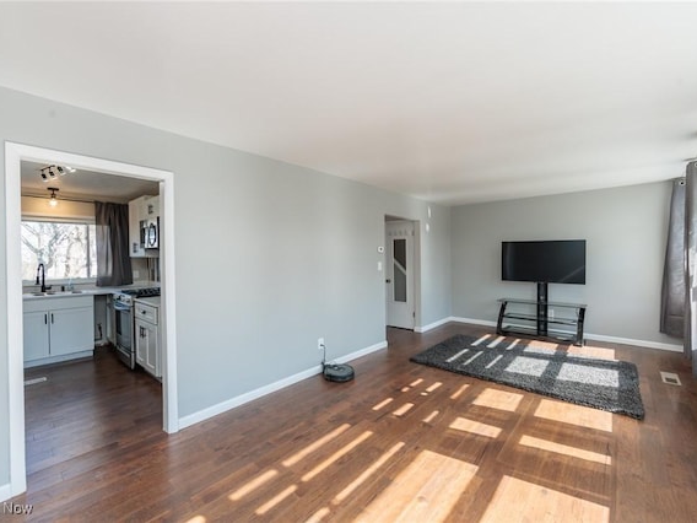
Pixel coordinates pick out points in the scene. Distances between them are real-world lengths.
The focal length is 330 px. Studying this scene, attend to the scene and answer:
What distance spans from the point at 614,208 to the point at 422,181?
10.4 ft

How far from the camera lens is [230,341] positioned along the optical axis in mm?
3185

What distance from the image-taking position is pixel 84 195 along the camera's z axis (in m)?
5.26

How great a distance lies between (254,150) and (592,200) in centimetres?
522

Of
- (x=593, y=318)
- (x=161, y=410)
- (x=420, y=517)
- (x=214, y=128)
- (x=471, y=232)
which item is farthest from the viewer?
(x=471, y=232)

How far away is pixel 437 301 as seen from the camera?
21.2ft

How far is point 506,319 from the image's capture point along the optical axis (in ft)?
20.4

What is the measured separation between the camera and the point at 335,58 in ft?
5.71

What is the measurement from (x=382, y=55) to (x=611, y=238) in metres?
5.25

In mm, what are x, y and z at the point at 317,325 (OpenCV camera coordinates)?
(-375, 779, 4058)

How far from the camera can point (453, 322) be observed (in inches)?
267

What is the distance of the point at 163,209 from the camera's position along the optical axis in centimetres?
275

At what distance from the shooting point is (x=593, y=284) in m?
5.30

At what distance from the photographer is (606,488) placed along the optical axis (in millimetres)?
1990

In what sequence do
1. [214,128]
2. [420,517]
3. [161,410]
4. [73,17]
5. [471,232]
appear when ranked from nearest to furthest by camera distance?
[73,17]
[420,517]
[214,128]
[161,410]
[471,232]

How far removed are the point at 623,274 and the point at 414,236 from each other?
328 cm

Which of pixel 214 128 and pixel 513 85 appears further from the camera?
pixel 214 128

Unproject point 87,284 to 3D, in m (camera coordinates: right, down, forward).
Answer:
(-4.19, 0.36, 5.49)

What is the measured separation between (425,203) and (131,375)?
5.13 meters

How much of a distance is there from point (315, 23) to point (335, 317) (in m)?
3.33

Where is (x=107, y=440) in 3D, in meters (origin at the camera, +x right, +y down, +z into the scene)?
(-1.89, 1.40, 2.67)

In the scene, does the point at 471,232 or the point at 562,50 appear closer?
the point at 562,50
